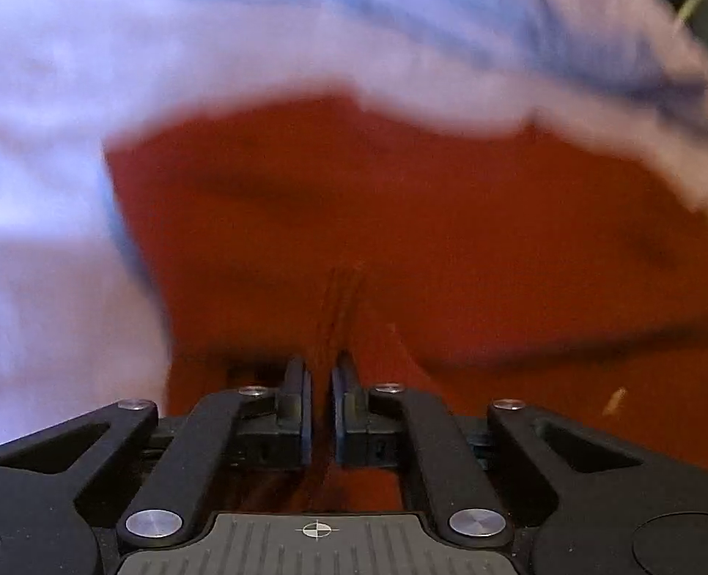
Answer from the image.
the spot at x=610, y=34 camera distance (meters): 0.547
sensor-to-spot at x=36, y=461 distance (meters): 0.074
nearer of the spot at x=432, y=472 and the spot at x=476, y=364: spot at x=432, y=472
